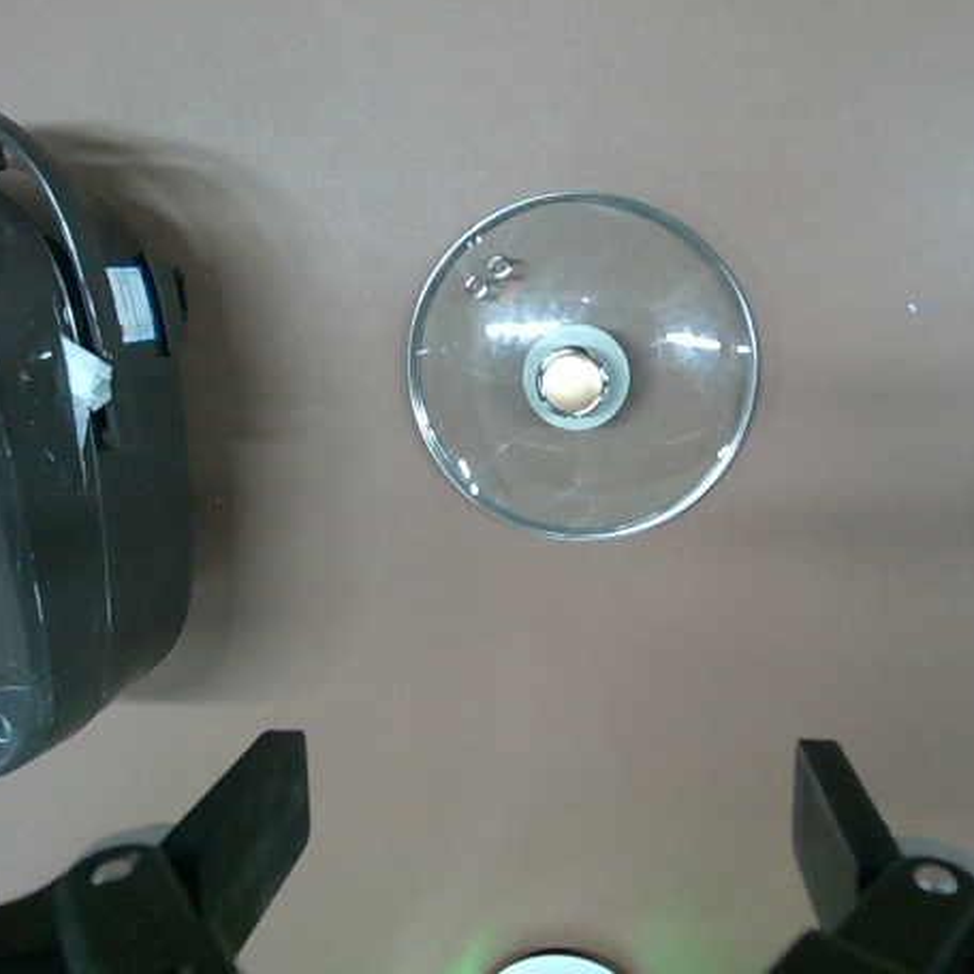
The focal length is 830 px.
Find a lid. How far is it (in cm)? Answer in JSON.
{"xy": [586, 355], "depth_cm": 52.3}
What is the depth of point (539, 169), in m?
0.55
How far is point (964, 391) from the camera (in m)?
0.57
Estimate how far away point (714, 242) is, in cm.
55.8
